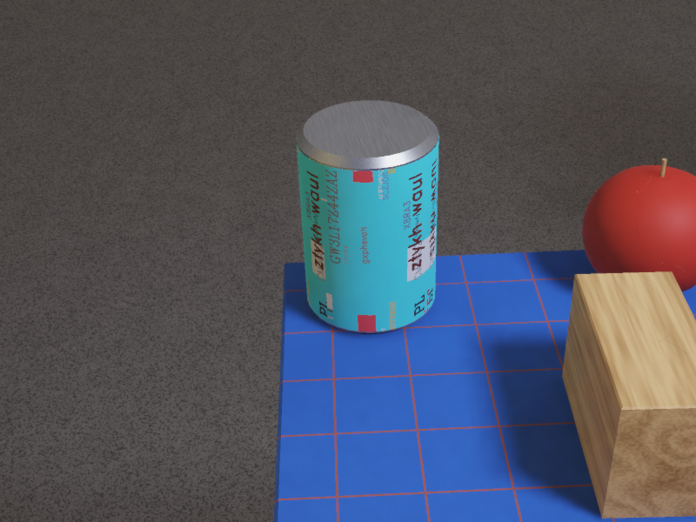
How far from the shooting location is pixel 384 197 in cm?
47.3

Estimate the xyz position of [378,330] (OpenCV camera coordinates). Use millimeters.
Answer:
(16, 38, 520)

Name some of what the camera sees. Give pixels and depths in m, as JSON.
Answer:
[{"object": "can", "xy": [369, 214], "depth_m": 0.477}]

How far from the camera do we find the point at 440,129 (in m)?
2.71

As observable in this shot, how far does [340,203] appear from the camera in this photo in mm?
477

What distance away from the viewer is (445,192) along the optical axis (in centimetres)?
242.0

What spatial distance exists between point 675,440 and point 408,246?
16.9 cm

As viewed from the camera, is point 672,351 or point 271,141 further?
point 271,141

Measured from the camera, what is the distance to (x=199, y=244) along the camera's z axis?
225.7cm

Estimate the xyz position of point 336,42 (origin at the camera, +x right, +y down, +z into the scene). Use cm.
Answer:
(-4.1, -75.6, 328.8)

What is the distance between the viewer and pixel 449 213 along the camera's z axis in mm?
2336

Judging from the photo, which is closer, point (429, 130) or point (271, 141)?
point (429, 130)

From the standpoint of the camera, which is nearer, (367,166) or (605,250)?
(367,166)

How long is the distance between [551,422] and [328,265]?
0.457 feet

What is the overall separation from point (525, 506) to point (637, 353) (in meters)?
0.08

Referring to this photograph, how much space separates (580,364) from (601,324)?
3.3cm

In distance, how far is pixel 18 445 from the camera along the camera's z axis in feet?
5.66

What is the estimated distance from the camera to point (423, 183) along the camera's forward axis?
48.1 cm
